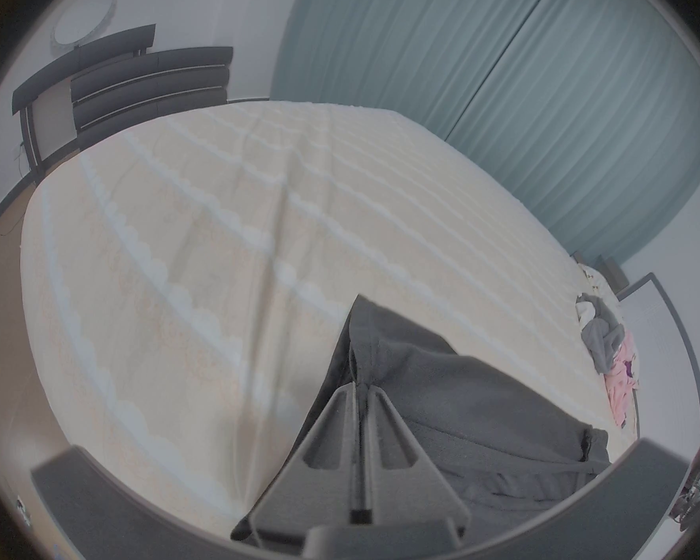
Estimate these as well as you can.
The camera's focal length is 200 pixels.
**Roughly how far is pixel (378, 281) from pixel (528, 385) in the actual scene? Measure in meters.**
0.230

**which of pixel (336, 290) and pixel (306, 377) does the camera see from farther away**
pixel (336, 290)

**Determine the distance from pixel (407, 344) to pixel (306, 377). Measure in meters.**
0.077

**For pixel (250, 375) and pixel (378, 281), which is farther from the camera?**
pixel (378, 281)

**Measured from the camera, is pixel (528, 385) farther than pixel (407, 344)? (yes/no)**
Yes.

**How much distance separates the camera from pixel (530, 266)? Measure in meters.**
0.380

